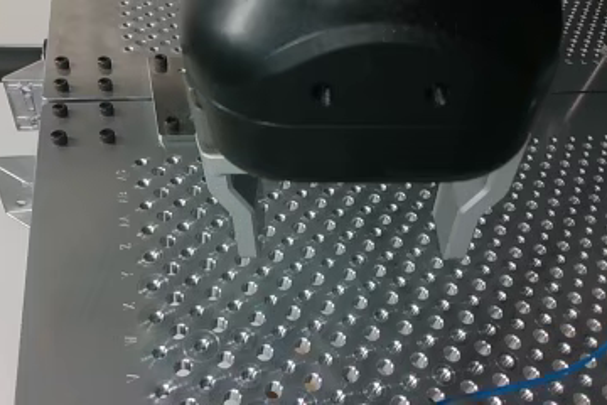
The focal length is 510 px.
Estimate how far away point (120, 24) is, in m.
0.451
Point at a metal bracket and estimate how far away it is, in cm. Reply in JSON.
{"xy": [24, 80], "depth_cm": 40.1}
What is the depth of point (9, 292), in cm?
27.3
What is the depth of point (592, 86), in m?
0.527
